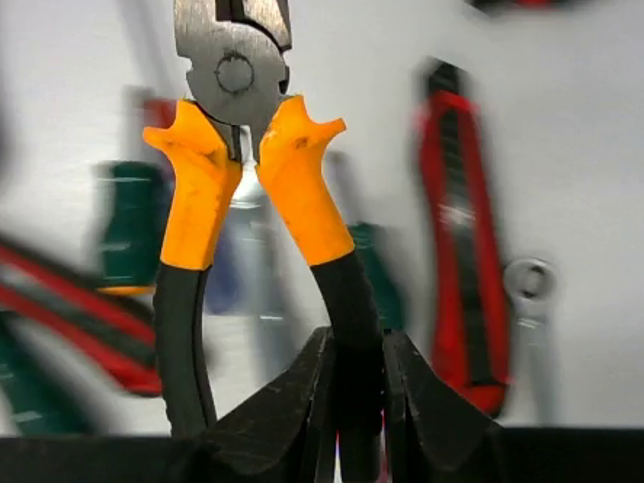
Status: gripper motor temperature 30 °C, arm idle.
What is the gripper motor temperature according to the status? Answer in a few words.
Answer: 30 °C
Length of the straight line joining point (269, 250) and point (582, 412), in cm?
Answer: approximately 16.3 centimeters
As seen in the photo, which lies farther from the camera: point (582, 412) or point (417, 381)?
Answer: point (582, 412)
What depth does the camera see point (45, 229) at, in cm?
Answer: approximately 29.4 centimeters
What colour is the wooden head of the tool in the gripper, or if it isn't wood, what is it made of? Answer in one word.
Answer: Metal
Give me the direct distance from point (316, 24) to the orange-handled pliers seen at (236, 77). (in cm)
Answer: approximately 16.8 centimeters
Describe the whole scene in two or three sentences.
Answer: A black gripper holds a pair of pliers with orange and black handles above a pale surface. Blurred behind it are other hand tools, including red and black cutter-like tools, green-handled tools and a metal wrench.
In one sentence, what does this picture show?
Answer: A gripper is holding up a pair of pliers over a light surface scattered with assorted hand tools.
